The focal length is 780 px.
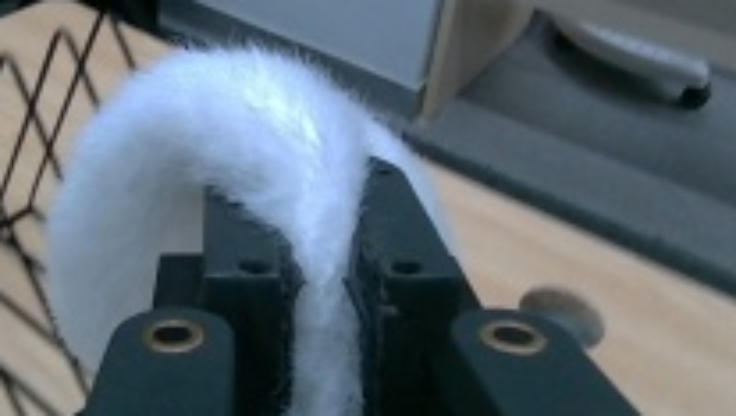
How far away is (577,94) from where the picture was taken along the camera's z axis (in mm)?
1899

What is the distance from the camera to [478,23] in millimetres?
1729

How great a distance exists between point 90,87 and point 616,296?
416 mm

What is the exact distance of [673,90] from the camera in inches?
76.24

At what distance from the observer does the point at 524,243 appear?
0.540 meters

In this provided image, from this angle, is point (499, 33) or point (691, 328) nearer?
point (691, 328)

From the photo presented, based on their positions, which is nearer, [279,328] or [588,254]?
[279,328]

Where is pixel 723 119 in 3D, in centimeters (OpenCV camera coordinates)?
(78.8, -20.6, 189.4)

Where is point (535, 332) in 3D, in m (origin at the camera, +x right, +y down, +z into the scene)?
(0.015, 0.011, 0.075)

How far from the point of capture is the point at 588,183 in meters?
1.631

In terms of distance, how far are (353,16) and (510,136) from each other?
0.423 meters

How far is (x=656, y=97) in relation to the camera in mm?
1933

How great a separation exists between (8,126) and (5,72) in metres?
0.082

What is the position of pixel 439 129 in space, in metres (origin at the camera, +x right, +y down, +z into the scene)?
(0.146, -0.171, 1.710)

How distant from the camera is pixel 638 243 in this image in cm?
150.4

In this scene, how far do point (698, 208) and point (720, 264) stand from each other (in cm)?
16.3

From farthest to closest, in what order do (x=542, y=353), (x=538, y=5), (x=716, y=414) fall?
1. (x=538, y=5)
2. (x=716, y=414)
3. (x=542, y=353)

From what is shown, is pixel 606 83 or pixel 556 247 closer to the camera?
pixel 556 247

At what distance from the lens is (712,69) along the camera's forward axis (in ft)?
6.657

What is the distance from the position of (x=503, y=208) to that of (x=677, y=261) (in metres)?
1.024

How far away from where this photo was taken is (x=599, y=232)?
1519mm

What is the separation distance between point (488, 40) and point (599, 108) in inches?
11.42

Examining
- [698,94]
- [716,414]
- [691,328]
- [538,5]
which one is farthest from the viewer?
[698,94]
